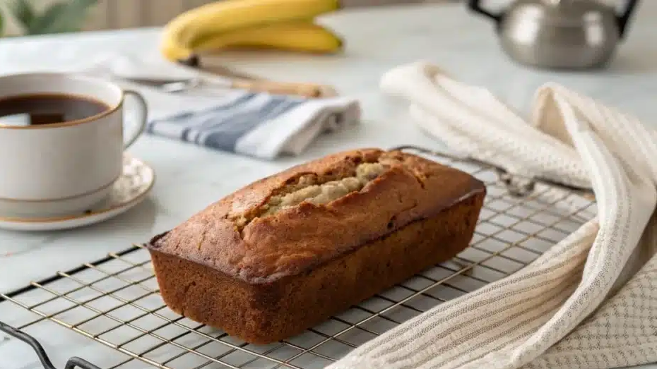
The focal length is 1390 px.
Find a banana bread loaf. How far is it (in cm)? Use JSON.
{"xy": [316, 241], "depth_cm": 76.5}
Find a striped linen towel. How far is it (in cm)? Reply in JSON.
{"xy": [226, 109], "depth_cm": 112.4}
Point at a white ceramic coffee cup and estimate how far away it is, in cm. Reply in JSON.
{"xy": [42, 148], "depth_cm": 86.9}
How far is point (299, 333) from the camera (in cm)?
76.8
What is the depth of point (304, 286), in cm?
75.5
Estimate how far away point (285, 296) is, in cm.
74.8
